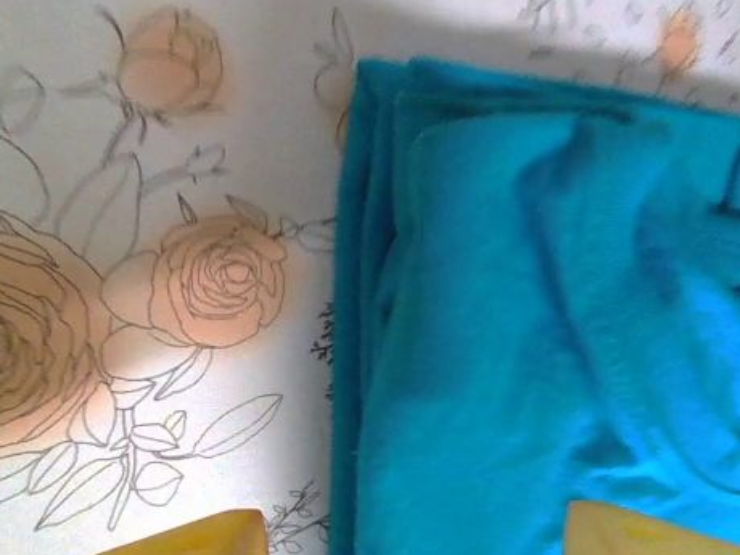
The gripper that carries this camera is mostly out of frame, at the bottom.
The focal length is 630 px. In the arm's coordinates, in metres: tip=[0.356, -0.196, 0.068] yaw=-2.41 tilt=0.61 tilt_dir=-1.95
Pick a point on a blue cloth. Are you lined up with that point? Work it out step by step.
Blue cloth: at (571, 322)
Going straight down, the gripper lands at: (288, 429)
Error right in the picture ≈ 0.050 m
Error up in the picture ≈ 0.023 m
Picture right, in the arm's axes = (cos(yaw), sin(yaw)) = (cos(-2.41), sin(-2.41)) = (-0.744, -0.668)
Picture up, in the arm's axes = (-sin(yaw), cos(yaw)) = (0.668, -0.744)
Move = error right × picture right + error up × picture up = 0.050 × (-0.744, -0.668) + 0.023 × (0.668, -0.744) = (-0.022, -0.051) m
Target = tip + move = (0.356, -0.196) + (-0.022, -0.051) = (0.334, -0.247) m
Distance to move = √((-0.022)² + (-0.051)²) = 0.056 m
Lined up (within 0.02 m)? 0.056 ≥ 0.02, so no
